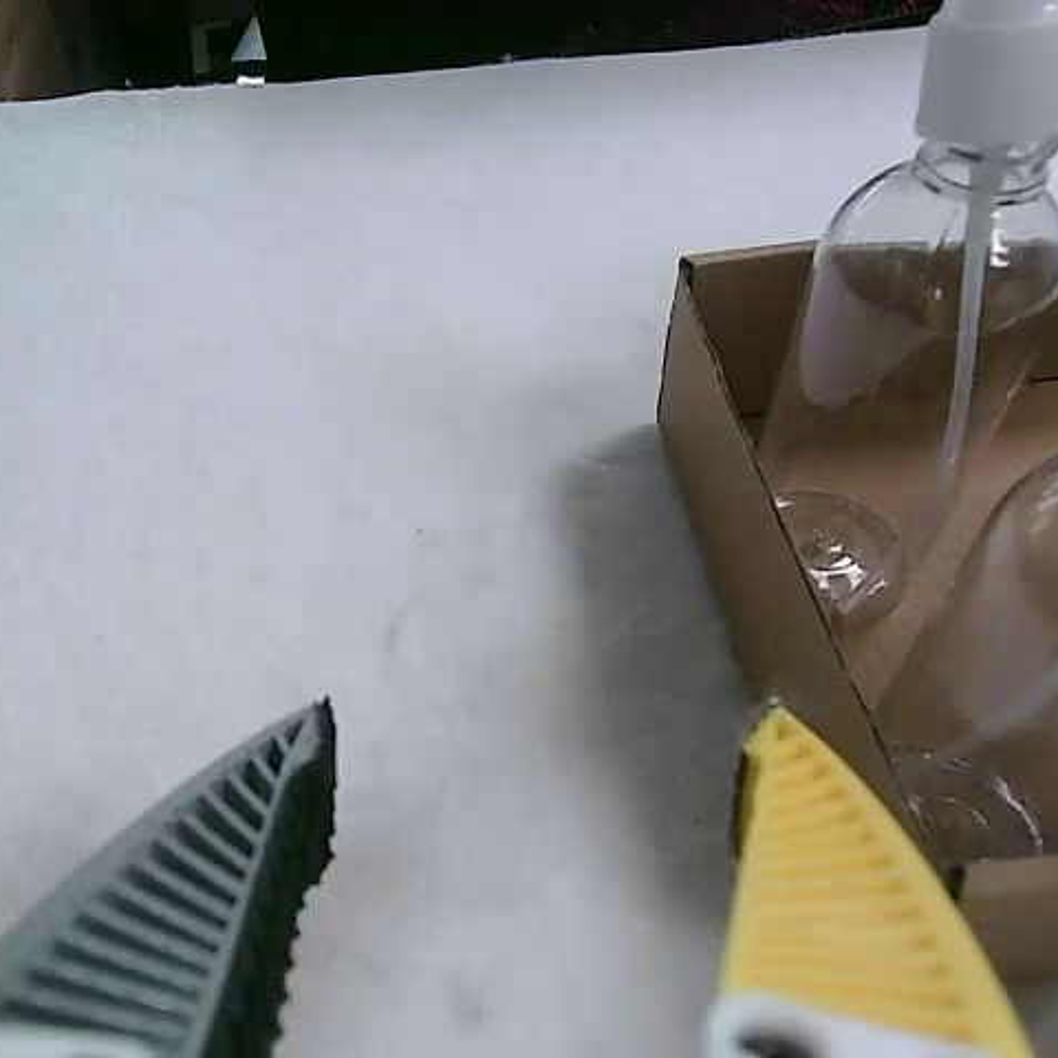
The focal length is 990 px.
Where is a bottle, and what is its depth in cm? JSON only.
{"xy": [944, 258], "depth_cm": 17.9}
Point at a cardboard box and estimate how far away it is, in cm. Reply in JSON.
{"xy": [1041, 913], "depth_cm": 16.8}
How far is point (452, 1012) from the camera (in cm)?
20.2
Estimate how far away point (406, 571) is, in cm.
27.4
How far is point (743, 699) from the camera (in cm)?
24.2
